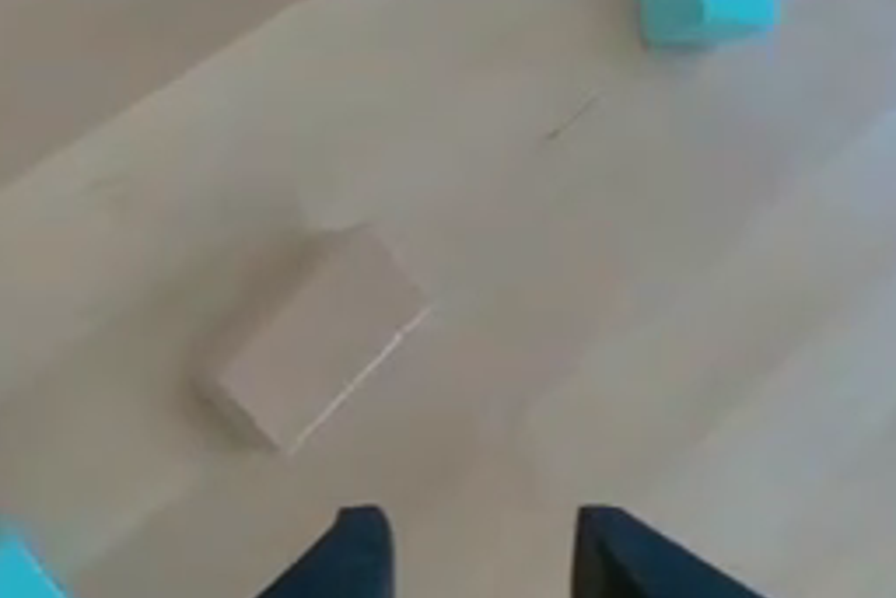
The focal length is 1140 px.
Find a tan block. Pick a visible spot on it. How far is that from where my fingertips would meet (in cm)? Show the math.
Where the fingertips would meet: pixel (468, 561), depth ≈ 11.0 cm
Tan block: pixel (313, 333), depth ≈ 32.5 cm
Ahead = object depth - fingertip depth = 32.5 - 11.0 = 21.5 cm
Right of the fingertips ≈ -2.4 cm
Down from the fingertips ≈ -2.7 cm
Distance = sqrt(ahead^2 + right^2 + down^2) = sqrt(21.5^2 + (-2.4)^2 + (-2.7)^2) = 21.8 cm
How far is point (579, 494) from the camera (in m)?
0.37
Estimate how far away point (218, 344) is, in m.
0.32
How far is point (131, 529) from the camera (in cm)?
31.2
